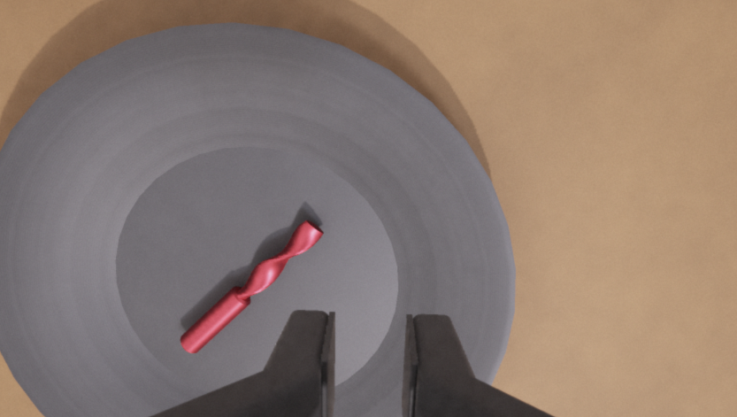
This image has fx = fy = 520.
**What's the distance between the plate at (218, 196) and the surface at (434, 175)?
A) 7 inches B) 3 inches**
B)

**Tell me the distance from the viewpoint to the surface at (531, 152).
A) 5 inches B) 8 inches**
B)

**Find the depth of the plate at (218, 196).
A) 16 inches B) 8 inches**
B)

**How far is the surface at (514, 14) from the surface at (531, 152)?
A) 4 inches B) 3 inches C) 2 inches D) 6 inches**
C)

**how far away is the surface at (548, 194) from the camera in this shot
A) 9 inches B) 17 inches**
A)

